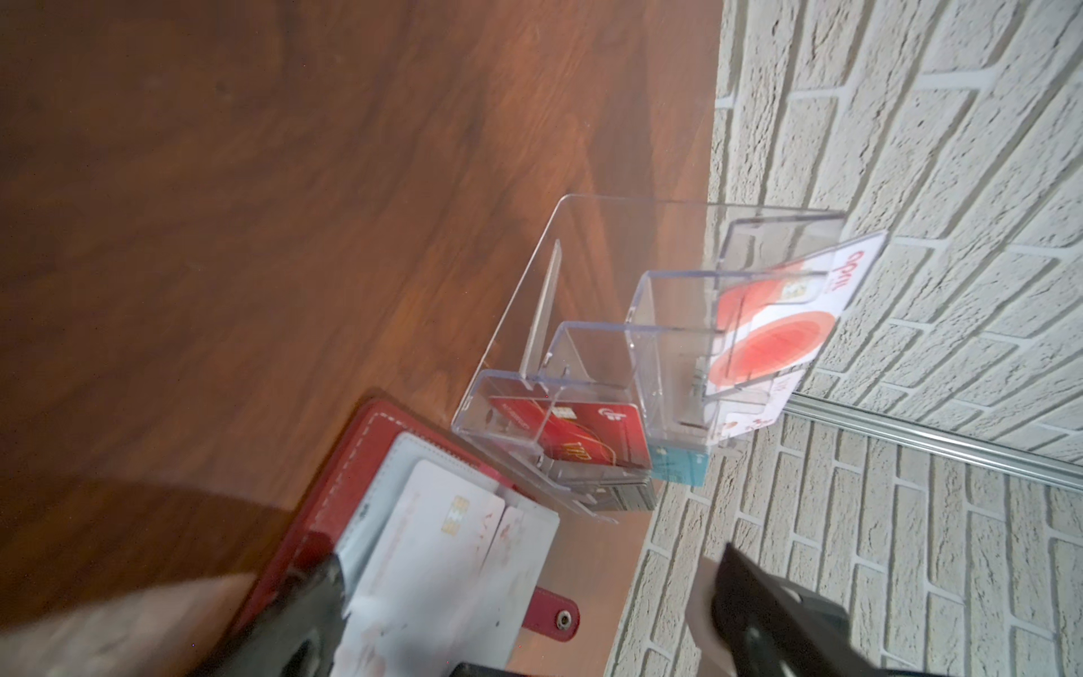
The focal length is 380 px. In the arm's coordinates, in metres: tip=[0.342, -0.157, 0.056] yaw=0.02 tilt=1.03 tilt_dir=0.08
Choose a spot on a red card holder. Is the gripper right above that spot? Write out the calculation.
Red card holder: pixel (351, 466)
Going straight down, the gripper lands at: (418, 510)
Error right in the image ≈ -0.014 m
Error up in the image ≈ 0.022 m
Image right, in the arm's axes = (cos(yaw), sin(yaw)) = (cos(0.02), sin(0.02)) = (1.000, 0.020)
Image up, in the arm's axes = (-sin(yaw), cos(yaw)) = (-0.020, 1.000)
Move = error right × image right + error up × image up = -0.014 × (1.000, 0.020) + 0.022 × (-0.020, 1.000) = (-0.014, 0.022) m
Target = tip + move = (0.342, -0.157) + (-0.014, 0.022) = (0.328, -0.135) m
Distance to move = √((-0.014)² + 0.022²) = 0.026 m
Lined up (within 0.02 m)? 0.026 ≥ 0.02, so no
